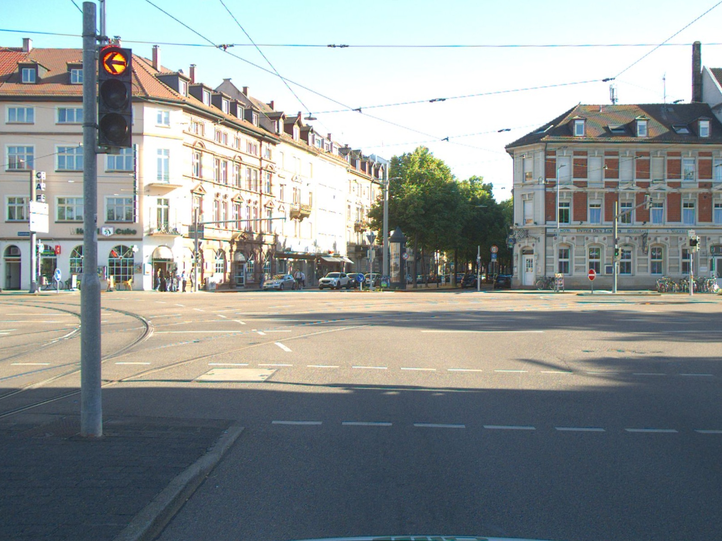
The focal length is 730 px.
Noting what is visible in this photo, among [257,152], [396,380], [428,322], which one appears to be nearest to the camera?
[396,380]

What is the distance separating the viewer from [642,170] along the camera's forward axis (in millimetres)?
57172

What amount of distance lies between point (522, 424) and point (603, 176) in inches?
2119

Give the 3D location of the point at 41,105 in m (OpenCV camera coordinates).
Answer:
(-24.99, -12.31, 58.12)

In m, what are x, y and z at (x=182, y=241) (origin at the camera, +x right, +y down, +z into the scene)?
(-14.36, -2.21, 59.45)

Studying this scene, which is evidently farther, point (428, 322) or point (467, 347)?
point (428, 322)

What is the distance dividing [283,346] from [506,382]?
4.93m

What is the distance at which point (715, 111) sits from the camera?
2358 inches

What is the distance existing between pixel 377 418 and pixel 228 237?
202 ft

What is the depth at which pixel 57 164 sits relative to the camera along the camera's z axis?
5815 centimetres

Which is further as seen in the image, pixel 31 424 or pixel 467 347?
pixel 467 347

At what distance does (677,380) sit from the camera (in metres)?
9.96

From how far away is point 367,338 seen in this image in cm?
1489

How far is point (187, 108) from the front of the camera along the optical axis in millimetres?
59694

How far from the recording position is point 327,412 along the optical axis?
7.51 m

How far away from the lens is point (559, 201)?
57473mm

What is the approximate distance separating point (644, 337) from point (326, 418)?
10.5 m

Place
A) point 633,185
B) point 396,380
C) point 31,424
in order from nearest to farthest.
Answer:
point 31,424, point 396,380, point 633,185

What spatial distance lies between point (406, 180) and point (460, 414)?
199ft

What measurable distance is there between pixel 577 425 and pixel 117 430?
4358 millimetres

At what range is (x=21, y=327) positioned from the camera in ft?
57.6

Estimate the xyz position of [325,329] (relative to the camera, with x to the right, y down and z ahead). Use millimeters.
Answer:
(-802, 1291, 16692)
